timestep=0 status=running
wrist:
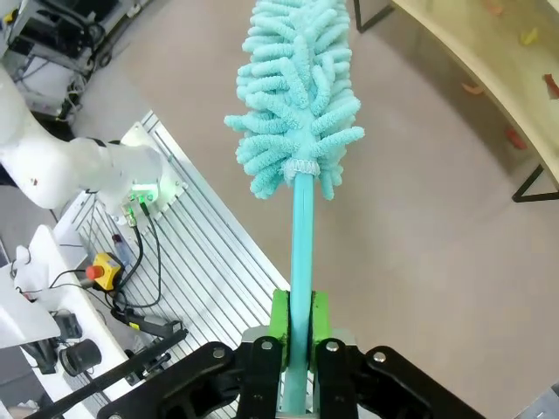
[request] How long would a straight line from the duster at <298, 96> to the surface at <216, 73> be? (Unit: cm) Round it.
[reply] Around 52 cm
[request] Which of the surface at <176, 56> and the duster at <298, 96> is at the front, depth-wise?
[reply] The duster at <298, 96>
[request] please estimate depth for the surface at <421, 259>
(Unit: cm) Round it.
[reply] Around 45 cm
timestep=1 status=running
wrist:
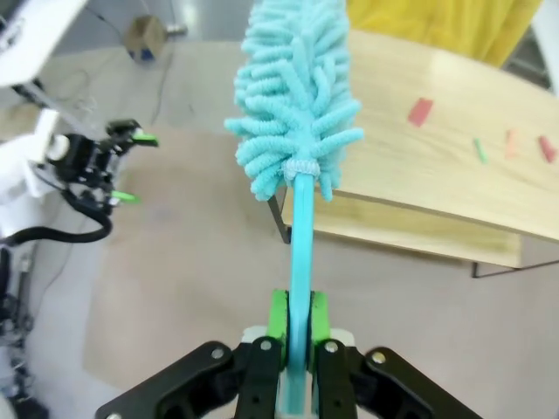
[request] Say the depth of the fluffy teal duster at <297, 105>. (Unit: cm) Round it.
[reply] Around 13 cm
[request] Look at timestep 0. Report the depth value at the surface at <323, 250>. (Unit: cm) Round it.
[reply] Around 52 cm
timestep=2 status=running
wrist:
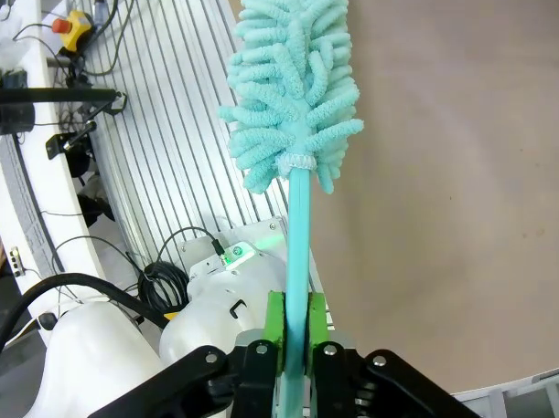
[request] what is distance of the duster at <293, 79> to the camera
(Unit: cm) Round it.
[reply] Around 13 cm
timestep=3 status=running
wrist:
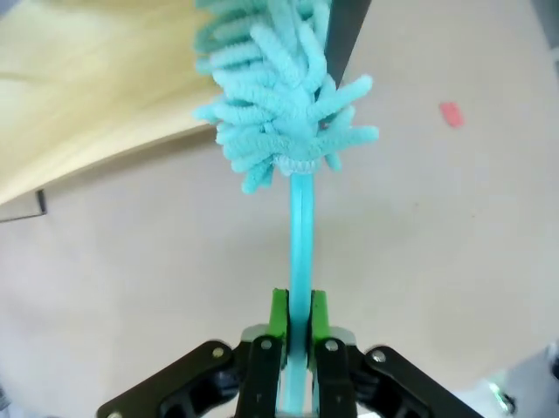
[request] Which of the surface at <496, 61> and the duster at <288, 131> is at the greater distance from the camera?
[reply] The surface at <496, 61>
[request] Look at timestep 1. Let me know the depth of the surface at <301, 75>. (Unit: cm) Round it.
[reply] Around 13 cm
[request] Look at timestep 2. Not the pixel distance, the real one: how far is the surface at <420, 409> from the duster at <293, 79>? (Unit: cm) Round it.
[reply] Around 13 cm
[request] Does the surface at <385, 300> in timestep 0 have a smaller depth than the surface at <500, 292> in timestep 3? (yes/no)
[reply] No
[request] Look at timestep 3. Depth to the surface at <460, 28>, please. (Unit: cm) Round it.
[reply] Around 28 cm
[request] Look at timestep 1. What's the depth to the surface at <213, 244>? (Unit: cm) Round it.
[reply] Around 64 cm
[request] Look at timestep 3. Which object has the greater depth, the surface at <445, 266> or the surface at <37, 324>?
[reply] The surface at <37, 324>
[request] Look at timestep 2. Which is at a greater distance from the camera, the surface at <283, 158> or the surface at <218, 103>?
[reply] The surface at <218, 103>
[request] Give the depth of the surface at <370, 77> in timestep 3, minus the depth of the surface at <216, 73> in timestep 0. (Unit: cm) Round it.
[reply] -27 cm
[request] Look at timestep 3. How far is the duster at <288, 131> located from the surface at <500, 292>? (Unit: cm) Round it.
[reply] Around 35 cm
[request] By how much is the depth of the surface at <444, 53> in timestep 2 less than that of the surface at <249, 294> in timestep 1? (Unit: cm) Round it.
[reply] 31 cm
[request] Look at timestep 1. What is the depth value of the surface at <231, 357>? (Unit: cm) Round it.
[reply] Around 10 cm
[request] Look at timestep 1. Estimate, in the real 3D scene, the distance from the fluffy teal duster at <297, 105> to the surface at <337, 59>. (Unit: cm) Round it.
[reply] Around 3 cm
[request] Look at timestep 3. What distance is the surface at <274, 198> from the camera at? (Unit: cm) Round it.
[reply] Around 35 cm
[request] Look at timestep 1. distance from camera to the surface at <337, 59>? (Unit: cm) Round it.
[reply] Around 14 cm
